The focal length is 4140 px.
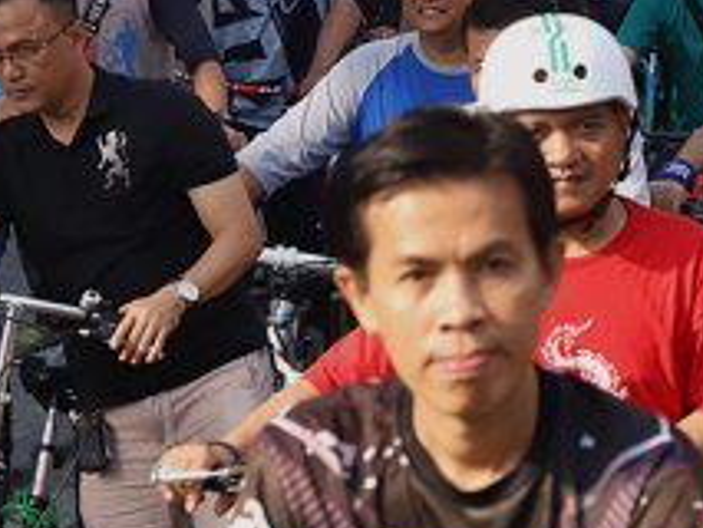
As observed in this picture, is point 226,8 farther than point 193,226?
Yes

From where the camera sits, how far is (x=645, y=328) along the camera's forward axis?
19.9 ft

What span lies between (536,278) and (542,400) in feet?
0.47

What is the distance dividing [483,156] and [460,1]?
16.8 ft

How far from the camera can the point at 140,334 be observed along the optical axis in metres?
7.68

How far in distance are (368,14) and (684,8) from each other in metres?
0.95

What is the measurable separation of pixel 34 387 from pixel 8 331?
1.69ft

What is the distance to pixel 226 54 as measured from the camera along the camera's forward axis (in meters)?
13.0

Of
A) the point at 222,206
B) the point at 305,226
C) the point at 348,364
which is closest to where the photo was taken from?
the point at 348,364

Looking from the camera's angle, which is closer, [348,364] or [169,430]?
[348,364]

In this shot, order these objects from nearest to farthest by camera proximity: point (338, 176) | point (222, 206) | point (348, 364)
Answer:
point (338, 176) → point (348, 364) → point (222, 206)

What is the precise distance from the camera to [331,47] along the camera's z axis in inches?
467

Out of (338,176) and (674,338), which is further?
(674,338)

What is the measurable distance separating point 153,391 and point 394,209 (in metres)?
4.17

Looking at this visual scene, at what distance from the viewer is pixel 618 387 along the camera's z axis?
6081 mm

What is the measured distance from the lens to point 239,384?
8250 millimetres

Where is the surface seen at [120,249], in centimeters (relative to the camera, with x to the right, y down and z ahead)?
(-45, -3, 818)

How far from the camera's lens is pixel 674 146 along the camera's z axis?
11738 mm

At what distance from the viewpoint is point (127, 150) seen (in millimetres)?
8144

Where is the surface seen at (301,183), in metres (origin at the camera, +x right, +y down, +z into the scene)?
(-0.14, -0.22, 11.40)

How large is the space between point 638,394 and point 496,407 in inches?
82.0

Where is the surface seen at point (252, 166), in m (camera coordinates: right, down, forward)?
(-0.21, -0.21, 8.94)

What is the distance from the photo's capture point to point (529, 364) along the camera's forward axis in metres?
4.08
